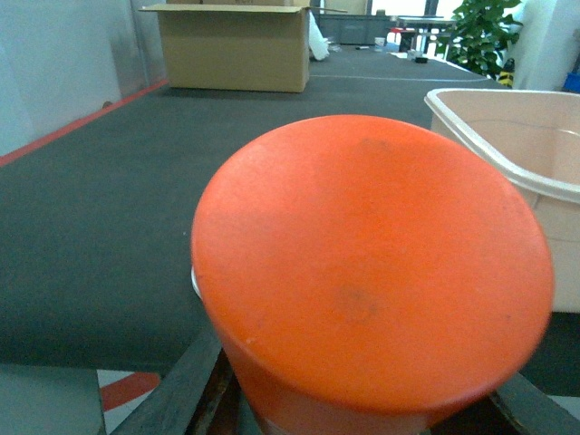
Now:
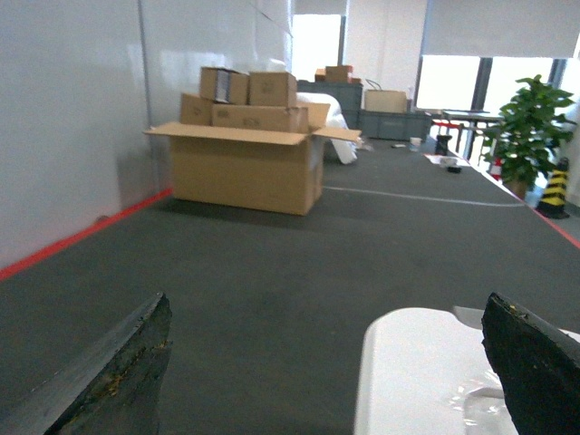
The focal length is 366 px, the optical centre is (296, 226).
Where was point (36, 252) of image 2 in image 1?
[63, 127]
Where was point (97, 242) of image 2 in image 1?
[118, 117]
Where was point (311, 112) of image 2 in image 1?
out of view
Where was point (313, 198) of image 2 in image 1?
[305, 77]
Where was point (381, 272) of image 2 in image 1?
hidden
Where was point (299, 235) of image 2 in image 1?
[304, 103]
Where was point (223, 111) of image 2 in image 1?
out of view
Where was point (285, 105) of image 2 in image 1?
out of view
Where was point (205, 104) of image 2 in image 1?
out of view
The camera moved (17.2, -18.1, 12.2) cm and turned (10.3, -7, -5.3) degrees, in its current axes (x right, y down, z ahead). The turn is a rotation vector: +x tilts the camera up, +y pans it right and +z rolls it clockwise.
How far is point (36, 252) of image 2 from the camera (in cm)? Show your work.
Same point in image 1: (63, 127)
Lens distortion: small
With the camera's turn undone = (63, 127) rotated by (-10.3, 7, 5.3) degrees = (134, 182)
Shift in x = 134 − 36 = 98 px
Pixels from centre = 134 − 296 = -162 px
Depth = (focal length × move right − pixels from centre × move ahead) / shift = (366 × 17.2 − (-162) × 12.2) / 98 = (6295.2 − (-1976.4)) / 98 = 8271.6 / 98 = 84.4 cm
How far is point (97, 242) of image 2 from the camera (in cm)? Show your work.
Same point in image 1: (118, 117)
Lens distortion: small
With the camera's turn undone = (118, 117) rotated by (-10.3, 7, 5.3) degrees = (183, 177)
Shift in x = 183 − 97 = 86 px
Pixels from centre = 183 − 296 = -113 px
Depth = (focal length × move right − pixels from centre × move ahead) / shift = (366 × 17.2 − (-113) × 12.2) / 86 = (6295.2 − (-1378.6)) / 86 = 7673.8 / 86 = 89.2 cm
